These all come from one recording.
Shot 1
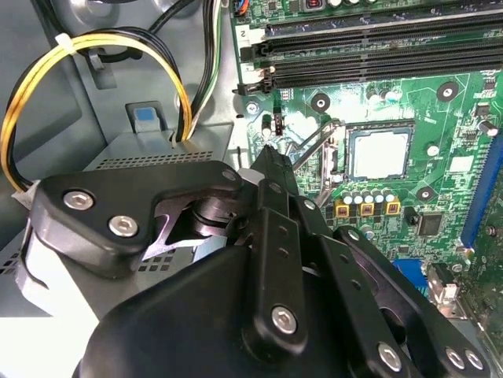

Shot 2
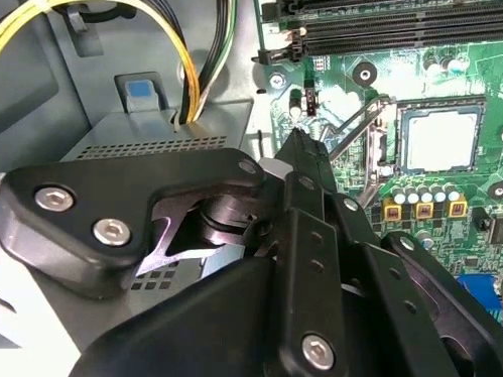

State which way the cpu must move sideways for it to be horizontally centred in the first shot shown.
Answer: left
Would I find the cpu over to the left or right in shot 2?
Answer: right
